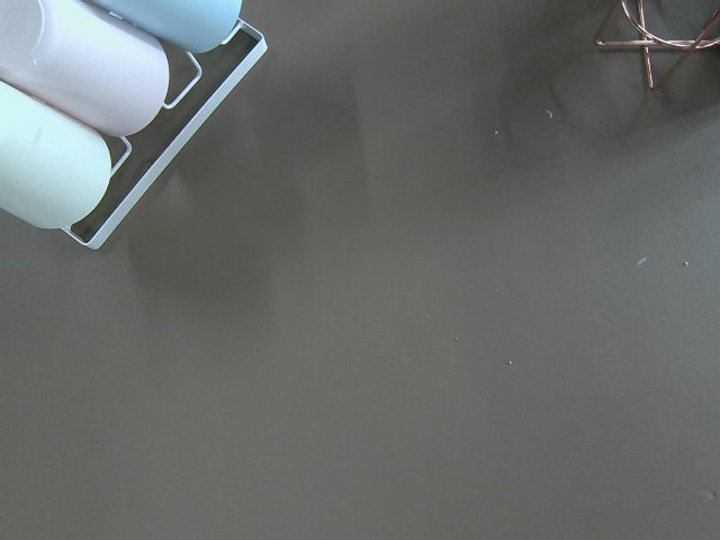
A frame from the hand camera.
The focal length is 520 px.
The estimated depth of pixel (63,413) from the camera is 398mm.
The estimated depth of pixel (671,296) from the camera is 390mm.
The estimated depth of pixel (259,272) from the camera is 413mm.
The estimated depth of pixel (330,71) from the camera is 445mm.
The estimated depth of pixel (212,127) from the camera is 440mm.
The estimated depth of pixel (313,257) from the camera is 413mm.
